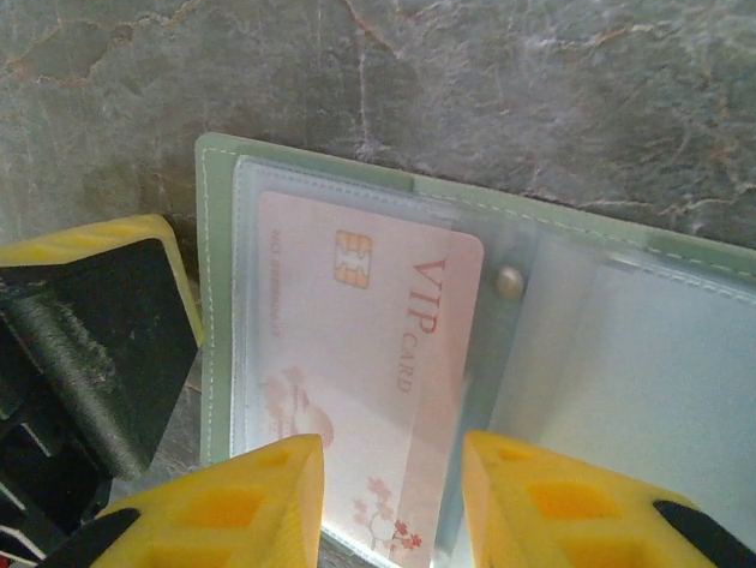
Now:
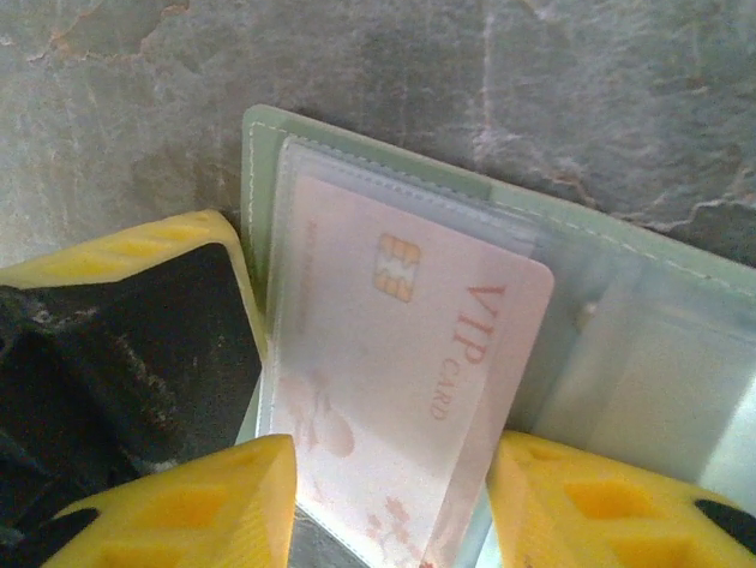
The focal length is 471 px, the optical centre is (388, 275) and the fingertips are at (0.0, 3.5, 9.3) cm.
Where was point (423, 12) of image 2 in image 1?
[315, 50]
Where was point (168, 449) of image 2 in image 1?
[108, 405]
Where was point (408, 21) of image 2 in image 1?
[304, 56]
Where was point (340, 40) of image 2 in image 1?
[254, 70]
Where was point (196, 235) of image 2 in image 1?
[137, 232]
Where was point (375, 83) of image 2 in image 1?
[282, 106]
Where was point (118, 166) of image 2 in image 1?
[69, 177]
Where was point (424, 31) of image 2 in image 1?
[316, 65]
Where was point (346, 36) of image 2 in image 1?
[258, 67]
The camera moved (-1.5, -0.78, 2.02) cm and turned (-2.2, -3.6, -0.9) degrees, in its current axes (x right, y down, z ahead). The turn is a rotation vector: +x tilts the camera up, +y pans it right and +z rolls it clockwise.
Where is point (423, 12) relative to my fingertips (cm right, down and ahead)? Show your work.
Same point in image 1: (315, 50)
Lens distortion: small
Corrected for the turn = (315, 50) rotated by (2.2, 3.6, 0.9) degrees = (348, 28)
Parallax in x = 348 − 423 = -75 px
Pixels from centre = 348 − 388 = -40 px
Depth = (focal length × move right − pixels from centre × move ahead) ÷ parallax = (471 × (-1.5) − (-40) × 2.02) ÷ (-75) = (-706.5 − (-80.8)) ÷ (-75) = -625.7 ÷ (-75) = 8.3 cm
Right of the camera = (x − centre x) × depth ÷ focal length = (423 − 388) × 8.3 ÷ 471 = 0.6 cm
Down from the camera = (y − centre y) × depth ÷ focal length = (12 − 275) × 8.3 ÷ 471 = -4.6 cm
From the fingertips = (right, down, depth) − fingertips = (0.6, -4.6, 8.3) − (0.0, 3.5, 9.3) = (0.6, -8.1, -1.0) cm
Between the fingers? no
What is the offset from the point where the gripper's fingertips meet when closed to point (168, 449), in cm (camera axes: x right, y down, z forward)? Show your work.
Same point in image 1: (108, 405)
Lens distortion: small
Corrected for the turn = (108, 405) rotated by (2.2, 3.6, 0.9) degrees = (147, 378)
Parallax in y = 378 − 449 = -71 px
Pixels from centre = 378 − 275 = 103 px
Depth = (focal length × move down − pixels from centre × move ahead) ÷ parallax = (471 × (-0.78) − 103 × 2.02) ÷ (-71) = (-367.38 − 208.06) ÷ (-71) = -575.44 ÷ (-71) = 8.1 cm
Right of the camera = (x − centre x) × depth ÷ focal length = (168 − 388) × 8.1 ÷ 471 = -3.8 cm
Down from the camera = (y − centre y) × depth ÷ focal length = (449 − 275) × 8.1 ÷ 471 = 3.0 cm
From the fingertips = (right, down, depth) − fingertips = (-3.8, 3.0, 8.1) − (0.0, 3.5, 9.3) = (-3.8, -0.5, -1.2) cm
Between the fingers? maybe
